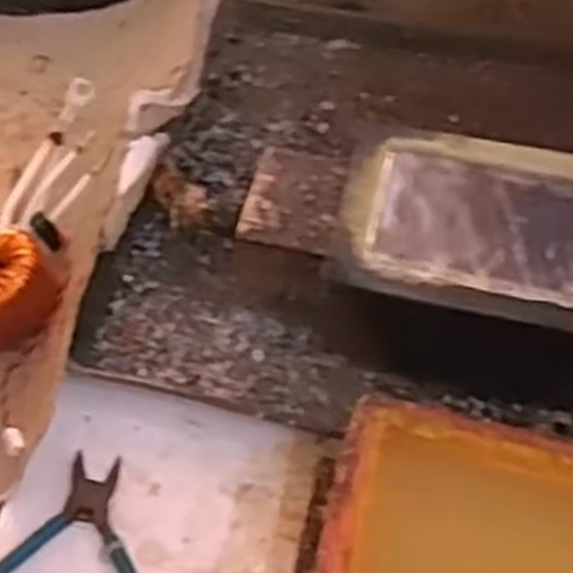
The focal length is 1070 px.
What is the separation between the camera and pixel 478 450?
58.4 cm

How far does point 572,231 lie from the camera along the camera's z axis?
2.129 feet

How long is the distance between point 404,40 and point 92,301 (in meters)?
0.361

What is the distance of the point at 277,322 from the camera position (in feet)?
2.273

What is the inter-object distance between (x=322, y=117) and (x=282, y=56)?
0.076 meters

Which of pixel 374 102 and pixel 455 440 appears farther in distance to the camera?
pixel 374 102

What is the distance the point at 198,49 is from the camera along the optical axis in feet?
2.435

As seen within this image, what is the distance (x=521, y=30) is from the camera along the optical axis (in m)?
0.912

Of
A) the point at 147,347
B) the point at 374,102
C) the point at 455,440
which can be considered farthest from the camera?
the point at 374,102

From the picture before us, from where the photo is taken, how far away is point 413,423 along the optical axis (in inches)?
22.90

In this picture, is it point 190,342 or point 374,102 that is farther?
point 374,102

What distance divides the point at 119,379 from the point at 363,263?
0.164 metres

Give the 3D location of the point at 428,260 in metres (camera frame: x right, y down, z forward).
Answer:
(0.079, -0.015, 0.626)

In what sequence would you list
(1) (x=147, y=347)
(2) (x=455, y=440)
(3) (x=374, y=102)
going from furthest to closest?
(3) (x=374, y=102) > (1) (x=147, y=347) > (2) (x=455, y=440)

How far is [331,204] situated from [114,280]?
0.503ft

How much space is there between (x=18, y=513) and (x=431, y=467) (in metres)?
0.225

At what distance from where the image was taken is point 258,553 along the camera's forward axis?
0.592 m

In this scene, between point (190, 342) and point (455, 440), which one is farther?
point (190, 342)

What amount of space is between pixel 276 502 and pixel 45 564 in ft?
0.432

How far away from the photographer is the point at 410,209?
64.9 cm

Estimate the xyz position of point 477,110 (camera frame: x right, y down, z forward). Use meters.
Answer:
(0.142, -0.135, 0.836)

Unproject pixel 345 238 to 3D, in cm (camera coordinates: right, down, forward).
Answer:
(3.3, -2.8, 63.2)

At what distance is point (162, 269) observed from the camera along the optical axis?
0.711m
